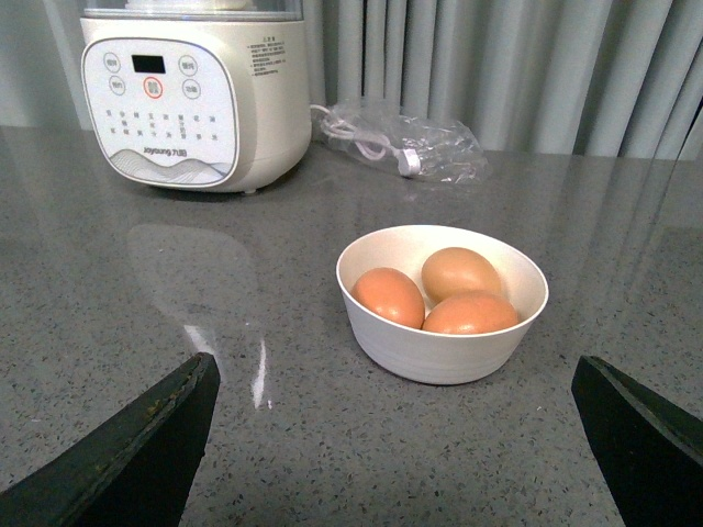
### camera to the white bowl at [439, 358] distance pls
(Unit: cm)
About 21.4 centimetres

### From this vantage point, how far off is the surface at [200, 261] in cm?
About 34.6 centimetres

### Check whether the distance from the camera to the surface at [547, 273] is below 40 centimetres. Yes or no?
Yes

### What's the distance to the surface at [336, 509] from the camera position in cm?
About 17.8 centimetres

